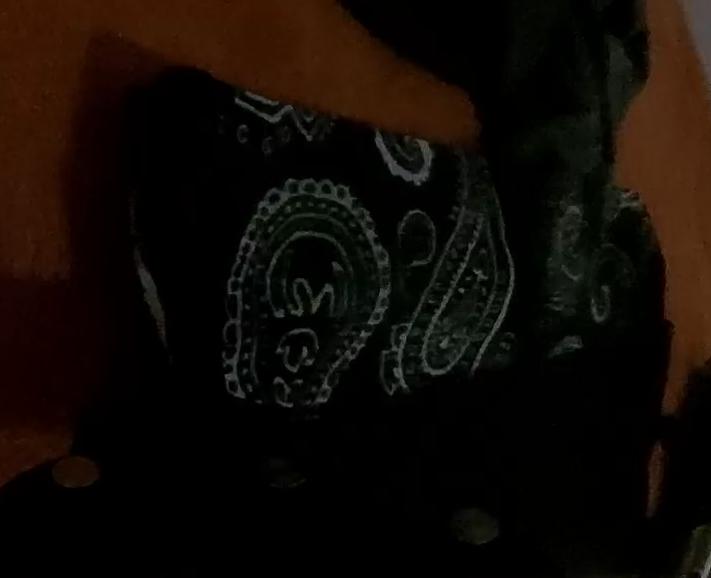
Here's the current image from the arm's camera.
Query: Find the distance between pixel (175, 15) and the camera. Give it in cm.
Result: 13.9 centimeters.
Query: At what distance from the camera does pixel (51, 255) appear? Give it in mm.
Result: 114 millimeters.
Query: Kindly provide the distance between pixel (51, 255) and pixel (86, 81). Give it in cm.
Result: 4.0 centimeters.
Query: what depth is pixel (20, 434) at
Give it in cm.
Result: 10.8 centimeters.
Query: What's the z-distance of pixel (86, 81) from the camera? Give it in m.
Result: 0.121 meters.
